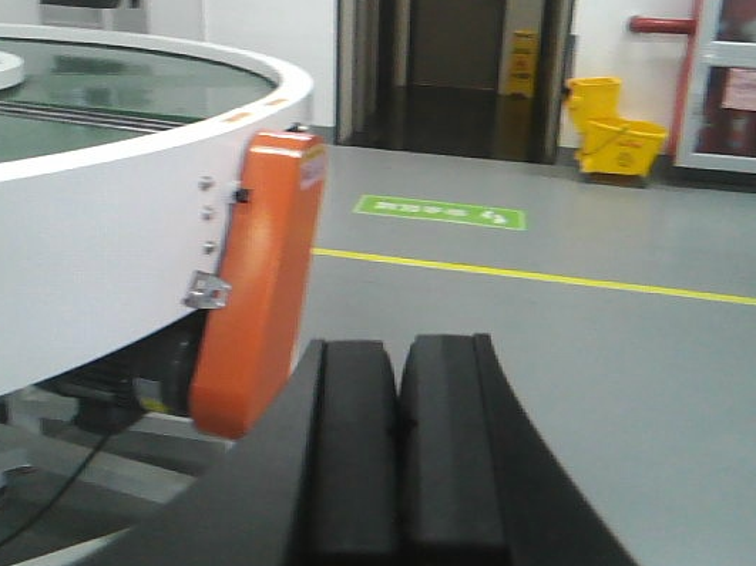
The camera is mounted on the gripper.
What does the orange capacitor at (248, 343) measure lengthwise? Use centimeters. 40.6 cm
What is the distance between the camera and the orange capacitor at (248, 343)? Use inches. 35.4 in
